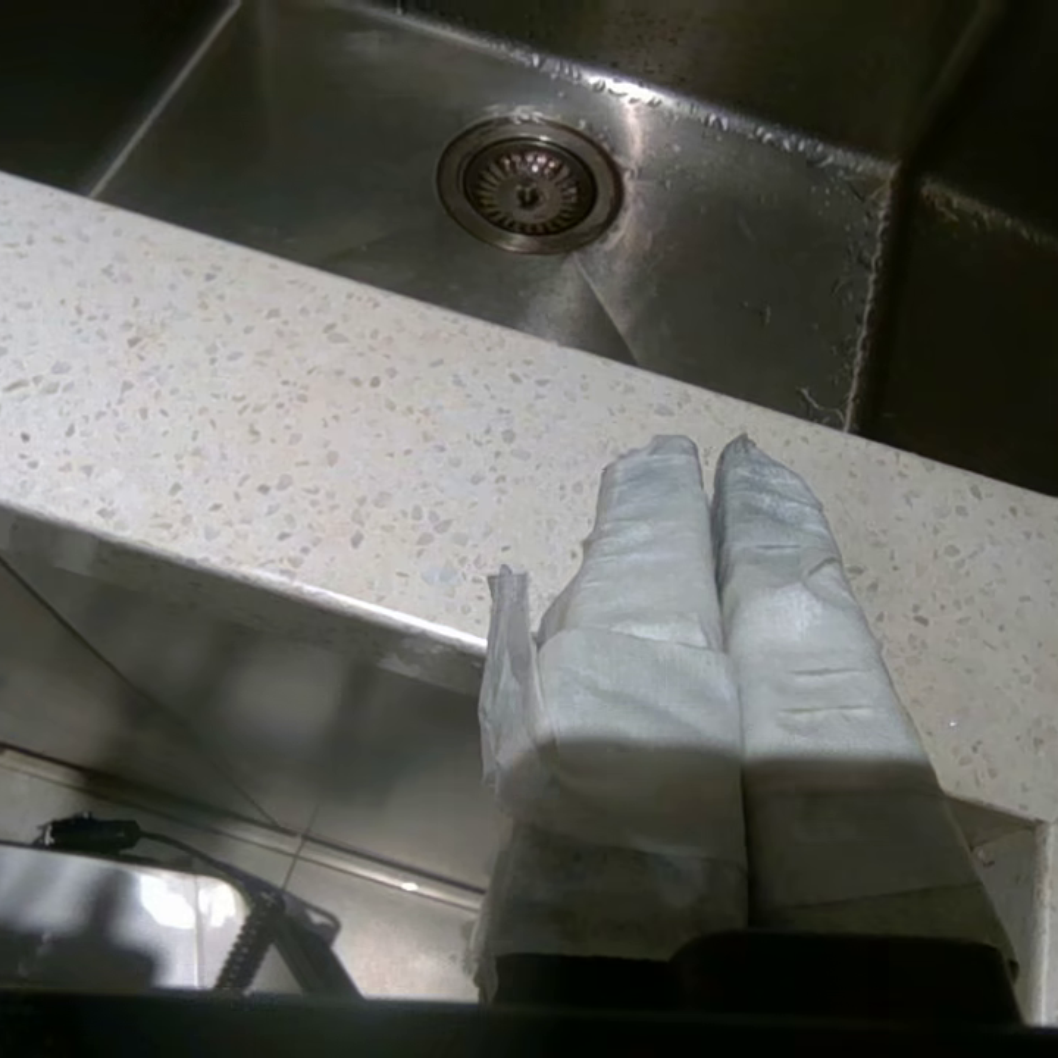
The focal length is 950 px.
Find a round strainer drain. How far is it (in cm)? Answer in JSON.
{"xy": [525, 174], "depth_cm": 60.6}
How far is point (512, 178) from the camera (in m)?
0.604
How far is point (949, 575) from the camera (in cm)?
26.7
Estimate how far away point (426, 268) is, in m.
0.562
